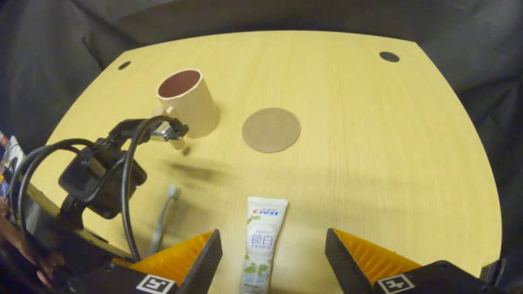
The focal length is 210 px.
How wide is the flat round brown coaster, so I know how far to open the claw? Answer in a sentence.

A grasp on the flat round brown coaster requires a jaw opening of about 96 mm.

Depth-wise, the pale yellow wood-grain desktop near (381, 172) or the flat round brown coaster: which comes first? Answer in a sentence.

The nearer to the camera, of the pale yellow wood-grain desktop and the flat round brown coaster, is the pale yellow wood-grain desktop.

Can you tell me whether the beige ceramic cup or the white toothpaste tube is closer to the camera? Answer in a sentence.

Of the two, the beige ceramic cup and the white toothpaste tube, the one nearest the camera is the white toothpaste tube.

